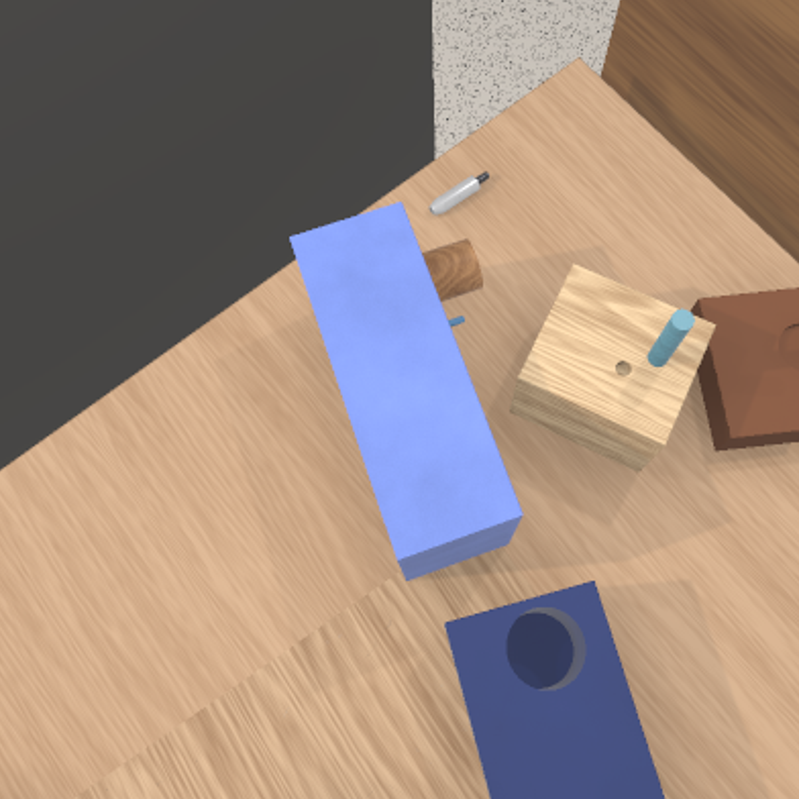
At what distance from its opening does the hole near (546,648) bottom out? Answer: 0.047 m
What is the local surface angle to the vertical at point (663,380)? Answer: 90 degrees
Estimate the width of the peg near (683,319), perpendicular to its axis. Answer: 0.012 m
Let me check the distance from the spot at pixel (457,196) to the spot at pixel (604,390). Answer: 0.188 m
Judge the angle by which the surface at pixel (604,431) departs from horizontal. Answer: 90 degrees
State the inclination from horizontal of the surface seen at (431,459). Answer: 0 degrees
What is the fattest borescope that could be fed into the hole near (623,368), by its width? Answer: 0.009 m
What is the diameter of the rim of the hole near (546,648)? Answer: 0.042 m
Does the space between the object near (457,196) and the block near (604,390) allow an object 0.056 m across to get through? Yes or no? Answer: Yes
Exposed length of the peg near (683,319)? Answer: 0.056 m
